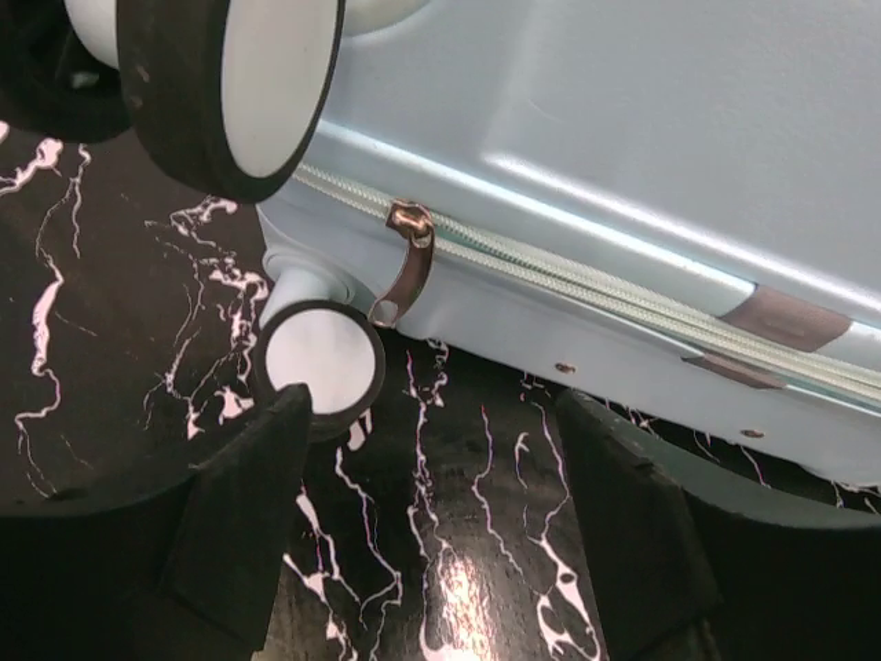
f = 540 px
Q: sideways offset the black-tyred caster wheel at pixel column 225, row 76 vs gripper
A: left 1.2 in
